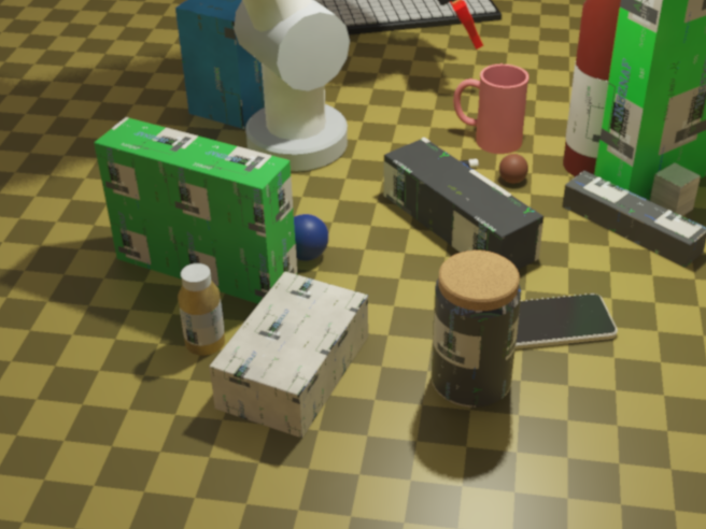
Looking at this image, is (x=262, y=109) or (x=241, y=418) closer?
(x=241, y=418)

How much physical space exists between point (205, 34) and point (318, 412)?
0.623m

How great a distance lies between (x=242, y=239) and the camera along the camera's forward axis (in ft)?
3.796

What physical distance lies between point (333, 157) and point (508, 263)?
1.539 feet

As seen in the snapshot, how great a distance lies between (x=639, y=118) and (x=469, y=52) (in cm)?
49.8

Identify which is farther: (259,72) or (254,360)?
(259,72)

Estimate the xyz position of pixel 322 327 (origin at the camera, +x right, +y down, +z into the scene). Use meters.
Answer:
(-0.032, 0.066, 1.086)

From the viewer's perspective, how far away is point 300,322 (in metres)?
1.093

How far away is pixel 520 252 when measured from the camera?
123.3 centimetres

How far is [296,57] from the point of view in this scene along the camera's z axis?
1319mm

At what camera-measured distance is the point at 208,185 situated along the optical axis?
3.712 ft

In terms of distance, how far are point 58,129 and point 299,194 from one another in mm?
395

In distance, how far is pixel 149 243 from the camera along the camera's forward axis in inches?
48.61

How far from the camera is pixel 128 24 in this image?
70.27 inches

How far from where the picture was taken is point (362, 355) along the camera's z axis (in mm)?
1141

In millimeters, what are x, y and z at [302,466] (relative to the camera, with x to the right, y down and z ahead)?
(-49, 197, 1022)

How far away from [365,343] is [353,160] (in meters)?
0.370

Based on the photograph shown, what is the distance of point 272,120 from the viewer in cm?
141.9

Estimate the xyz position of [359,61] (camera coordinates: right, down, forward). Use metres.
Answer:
(0.011, -0.327, 1.669)

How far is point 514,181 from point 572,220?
10.0 cm
